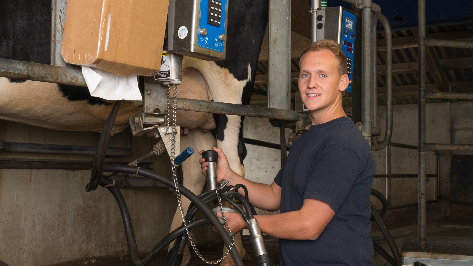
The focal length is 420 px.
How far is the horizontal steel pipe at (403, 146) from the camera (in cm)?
569.5
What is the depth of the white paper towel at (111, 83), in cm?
129.5
